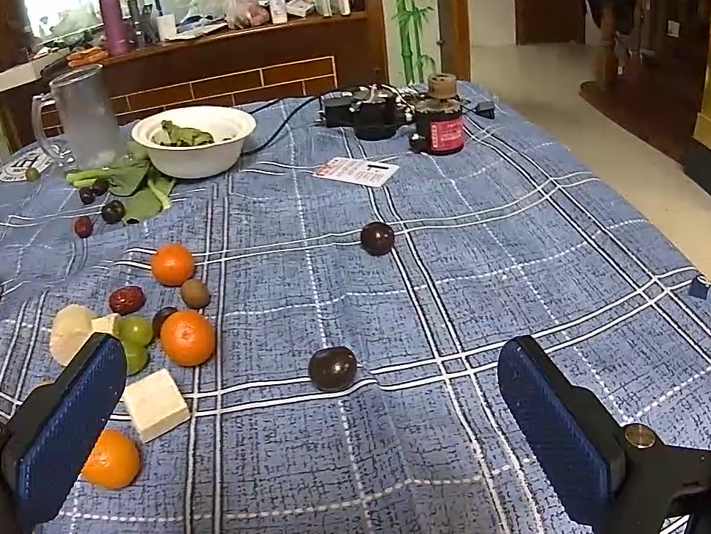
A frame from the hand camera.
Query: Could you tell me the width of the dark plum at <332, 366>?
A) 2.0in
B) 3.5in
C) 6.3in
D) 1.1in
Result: D
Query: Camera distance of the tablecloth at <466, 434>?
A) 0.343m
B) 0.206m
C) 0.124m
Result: B
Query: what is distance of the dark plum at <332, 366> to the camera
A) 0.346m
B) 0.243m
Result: B
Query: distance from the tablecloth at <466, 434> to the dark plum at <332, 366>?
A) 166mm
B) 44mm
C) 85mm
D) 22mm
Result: C
